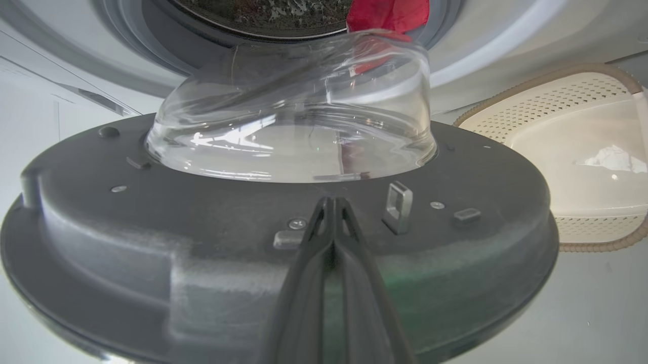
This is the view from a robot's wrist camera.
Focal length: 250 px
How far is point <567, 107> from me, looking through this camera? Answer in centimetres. 31.8 centimetres.
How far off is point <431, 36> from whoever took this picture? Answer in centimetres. 25.4 centimetres.
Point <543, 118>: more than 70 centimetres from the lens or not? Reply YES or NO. NO.
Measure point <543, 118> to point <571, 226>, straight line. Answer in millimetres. 185 millimetres.
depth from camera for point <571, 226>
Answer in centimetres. 39.0 centimetres.
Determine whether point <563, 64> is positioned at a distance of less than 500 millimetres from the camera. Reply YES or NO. YES.
